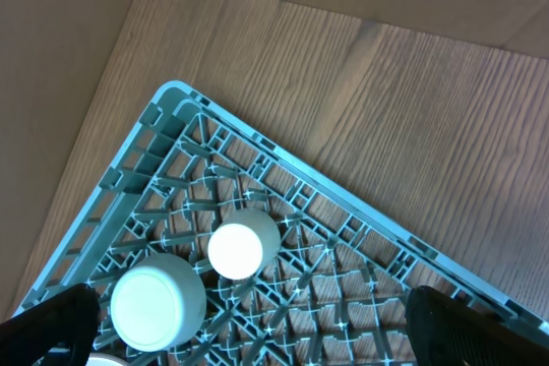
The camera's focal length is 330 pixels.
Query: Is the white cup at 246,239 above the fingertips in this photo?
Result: yes
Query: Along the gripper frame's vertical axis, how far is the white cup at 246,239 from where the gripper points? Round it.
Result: down 12 cm
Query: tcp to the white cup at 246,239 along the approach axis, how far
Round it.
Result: 21 cm
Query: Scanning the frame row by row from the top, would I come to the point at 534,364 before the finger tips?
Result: no
